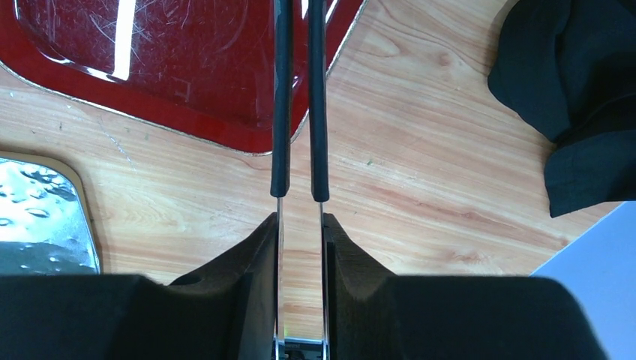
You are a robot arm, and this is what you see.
I need the distance between the fingertips and the red tray at (164, 60). In inches, please.
I'd put it at 5.0 inches.

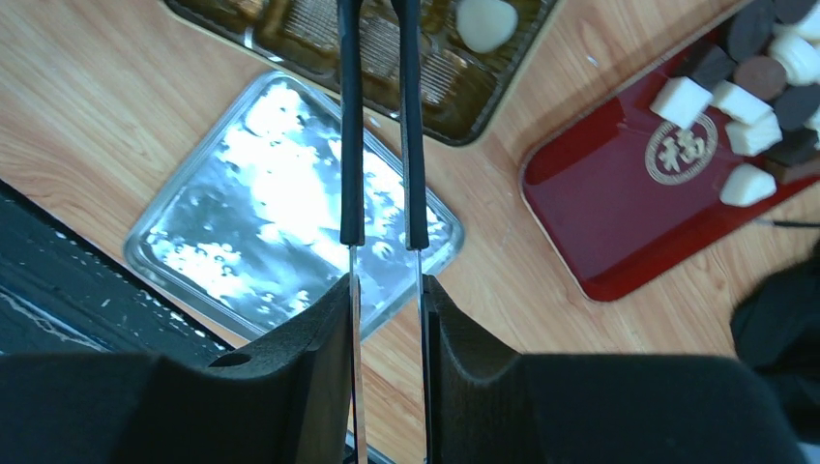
I need the distance between the fingertips and the chocolate at (761, 72). In inches, please.
I'd put it at 11.9 inches.

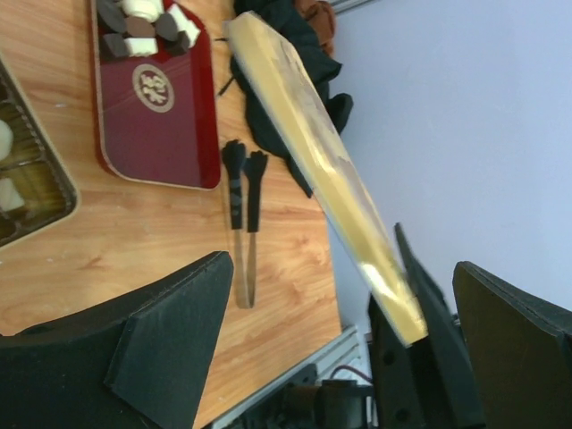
I need the distance between the fingertips and the red tray at (158, 125). In inches, please.
I'd put it at 15.3 inches.

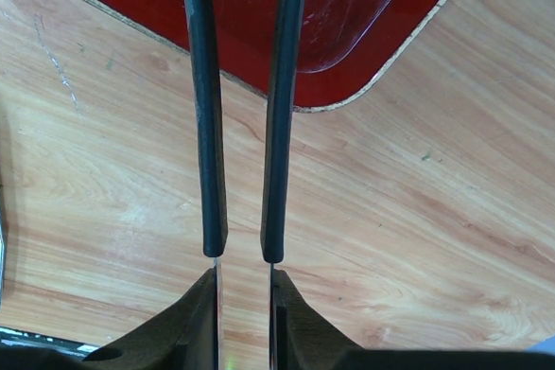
I need the distance between the fingertips and the red tray at (356, 33). In inches, please.
I'd put it at 4.2 inches.

